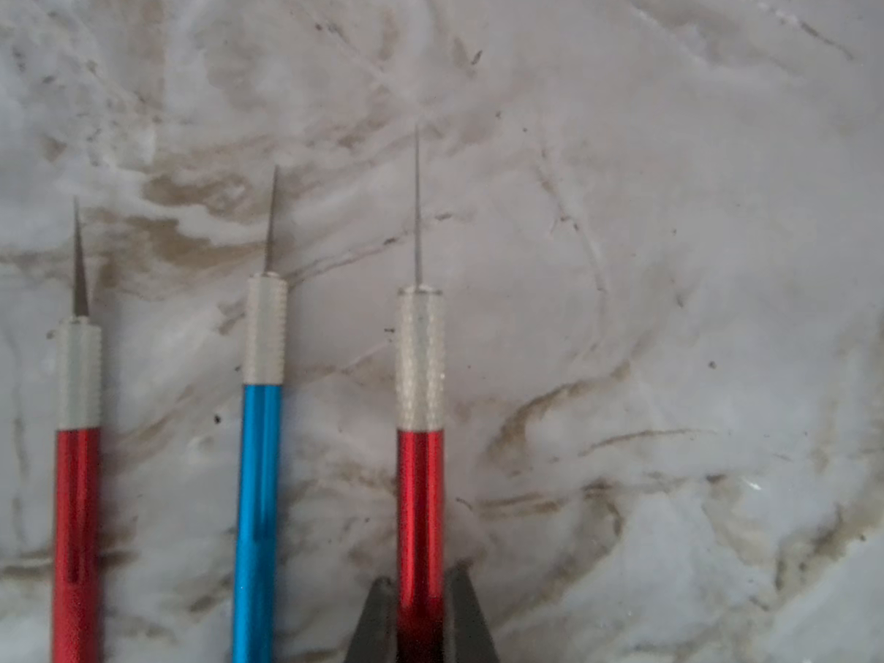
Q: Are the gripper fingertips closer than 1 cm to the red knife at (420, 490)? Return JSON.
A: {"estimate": false}
